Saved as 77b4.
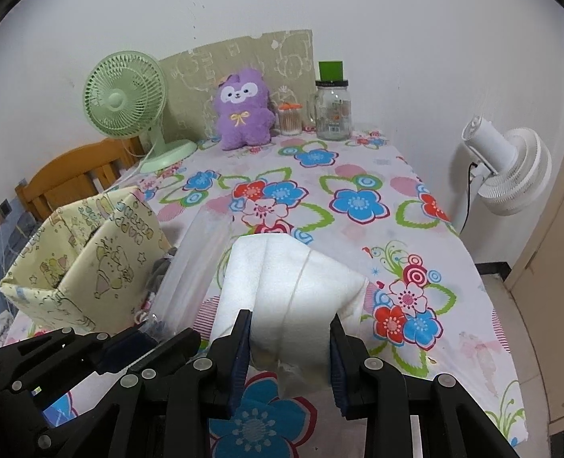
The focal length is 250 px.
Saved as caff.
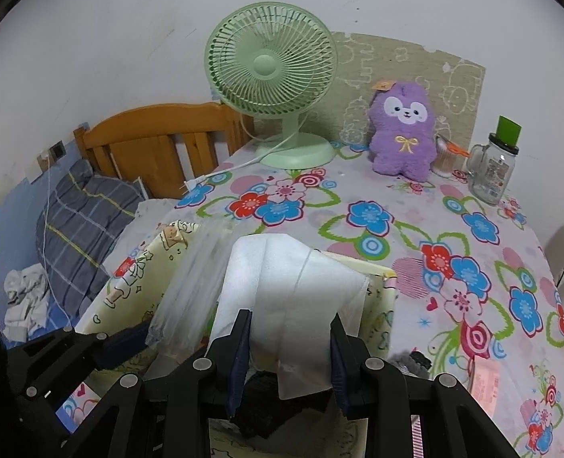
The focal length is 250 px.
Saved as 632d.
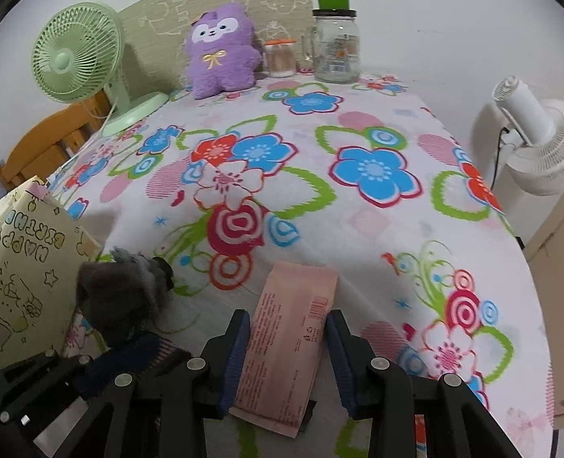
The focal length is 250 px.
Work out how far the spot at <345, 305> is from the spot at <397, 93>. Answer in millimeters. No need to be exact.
373mm
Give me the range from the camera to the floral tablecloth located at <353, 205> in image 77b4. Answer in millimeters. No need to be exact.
322mm
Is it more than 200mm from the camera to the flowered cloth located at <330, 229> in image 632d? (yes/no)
no
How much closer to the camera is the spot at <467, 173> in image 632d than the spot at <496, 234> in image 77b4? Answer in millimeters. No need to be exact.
615mm
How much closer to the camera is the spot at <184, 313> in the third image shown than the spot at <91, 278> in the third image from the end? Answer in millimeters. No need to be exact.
21mm
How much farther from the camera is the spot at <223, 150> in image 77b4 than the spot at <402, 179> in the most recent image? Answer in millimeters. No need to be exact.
373mm
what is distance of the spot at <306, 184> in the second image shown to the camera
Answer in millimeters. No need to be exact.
432mm
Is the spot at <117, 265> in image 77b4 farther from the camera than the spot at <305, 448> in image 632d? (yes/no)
yes
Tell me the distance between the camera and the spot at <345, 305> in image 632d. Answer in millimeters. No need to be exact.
129mm
